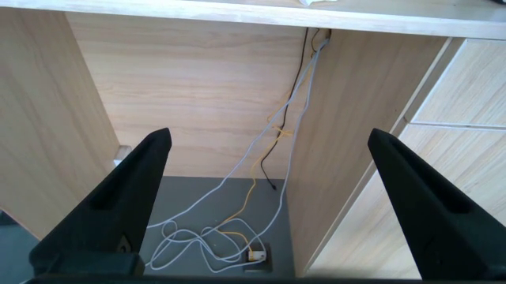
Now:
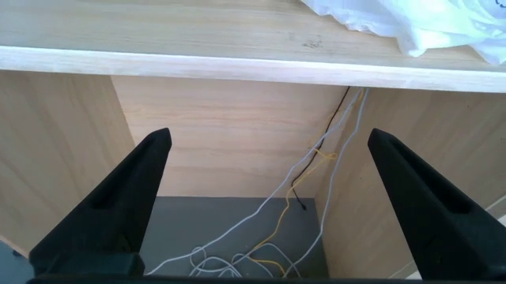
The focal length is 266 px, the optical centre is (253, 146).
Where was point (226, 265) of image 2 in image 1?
[195, 236]
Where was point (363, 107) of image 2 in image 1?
[313, 86]
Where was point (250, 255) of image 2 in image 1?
[218, 229]
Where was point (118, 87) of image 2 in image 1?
[92, 65]
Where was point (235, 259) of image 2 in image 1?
[204, 231]
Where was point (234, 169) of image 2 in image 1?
[205, 147]
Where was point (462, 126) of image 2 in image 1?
[365, 88]
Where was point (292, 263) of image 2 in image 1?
[256, 235]
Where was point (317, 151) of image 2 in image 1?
[280, 130]
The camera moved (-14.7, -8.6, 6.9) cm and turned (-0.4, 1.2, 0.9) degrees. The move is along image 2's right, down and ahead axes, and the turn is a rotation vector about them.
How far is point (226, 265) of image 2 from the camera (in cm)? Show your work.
In image 1: (195, 236)
Lens distortion: small
Without the rotation = (195, 236) rotated by (0.4, -1.2, -0.9) degrees = (191, 235)
Disparity in x = 191 − 226 = -35 px
Pixels from centre = 191 − 253 = -62 px
Depth = (focal length × move right − pixels from centre × move ahead) ÷ disparity = (266 × (-14.7) − (-62) × 6.9) ÷ (-35) = (-3910.2 − (-427.8)) ÷ (-35) = -3482.4 ÷ (-35) = 99.5 cm
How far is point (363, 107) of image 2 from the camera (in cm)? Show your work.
In image 1: (313, 86)
Lens distortion: small
Without the rotation = (313, 86) rotated by (0.4, -1.2, -0.9) degrees = (306, 83)
Disparity in x = 306 − 363 = -57 px
Pixels from centre = 306 − 253 = 53 px
Depth = (focal length × move right − pixels from centre × move ahead) ÷ disparity = (266 × (-14.7) − 53 × 6.9) ÷ (-57) = (-3910.2 − 365.7) ÷ (-57) = -4275.9 ÷ (-57) = 75.0 cm
